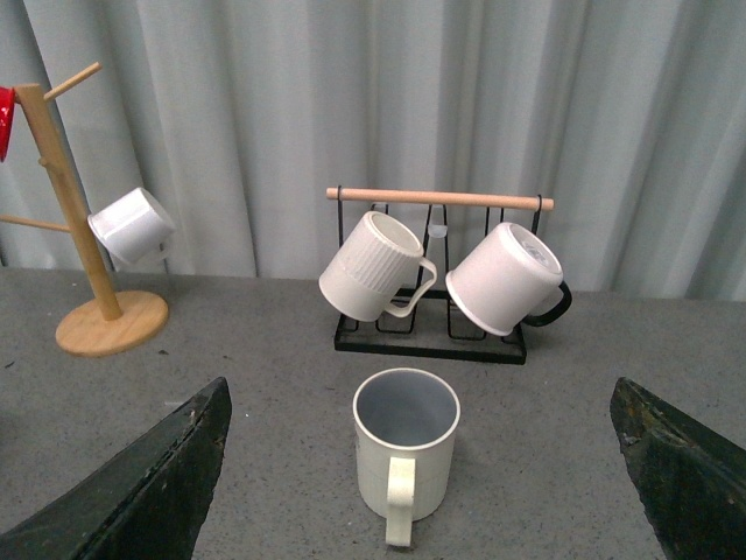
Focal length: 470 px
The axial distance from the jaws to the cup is 14.5 centimeters.
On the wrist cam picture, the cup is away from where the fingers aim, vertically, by 18.7 centimeters down.
